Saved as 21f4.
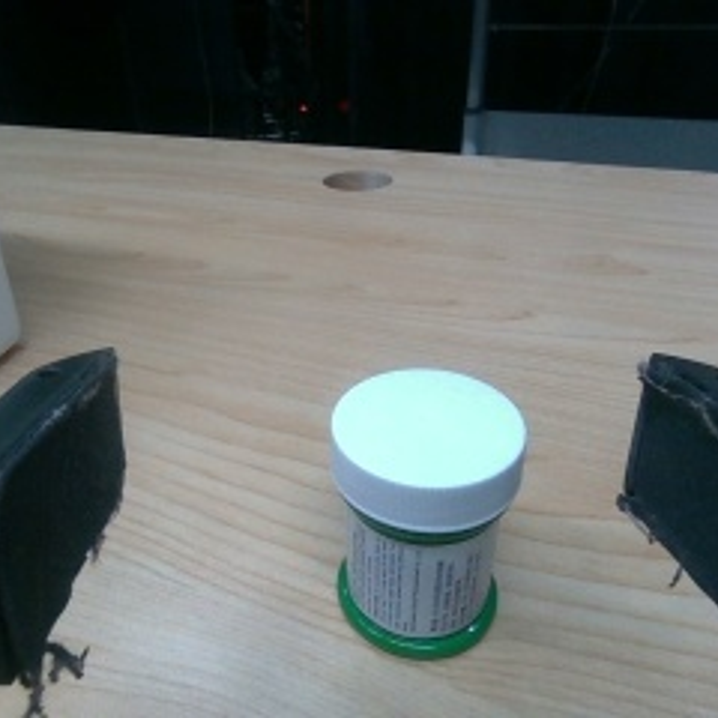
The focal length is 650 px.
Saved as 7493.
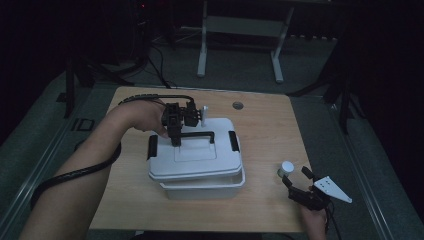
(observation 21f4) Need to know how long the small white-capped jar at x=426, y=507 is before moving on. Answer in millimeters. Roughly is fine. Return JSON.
{"answer_mm": 65}
